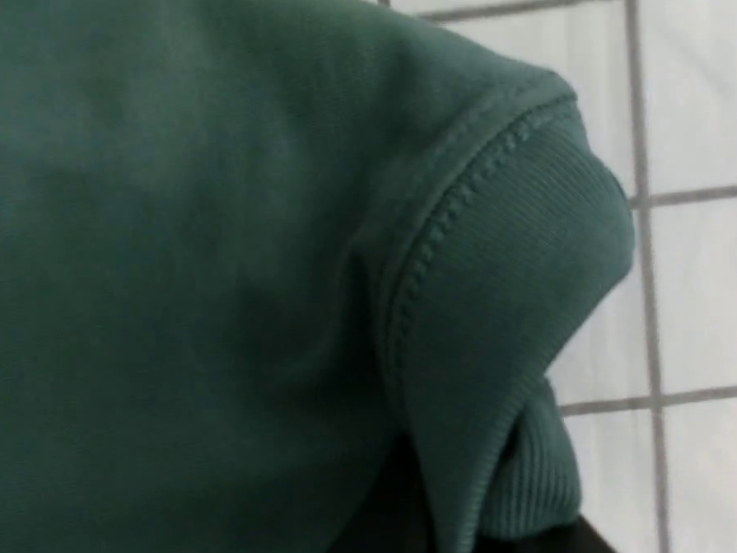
For this image, determine the depth of the surface at (668, 51). (Unit: m) Number only. -> 0.184
Is it the surface at (706, 496) or the surface at (307, 365) that's closer to the camera? -> surface at (307, 365)
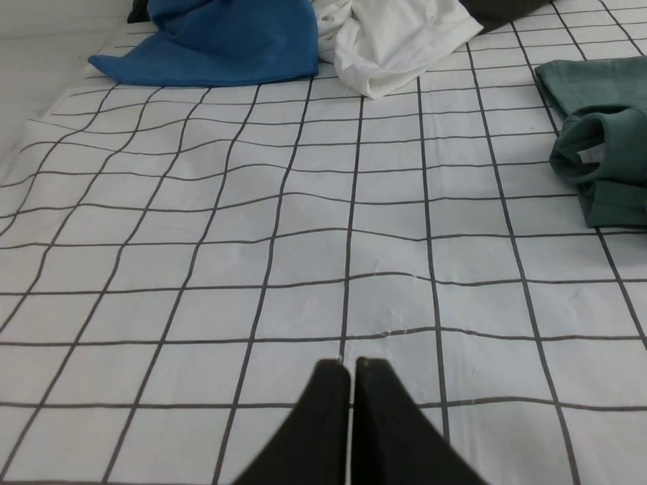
For this image, determine the depth of the surface at (487, 159). (Unit: m) Number only. -> 0.417
Is it the surface at (97, 118) or the surface at (63, 287) that's closer to the camera? -> surface at (63, 287)
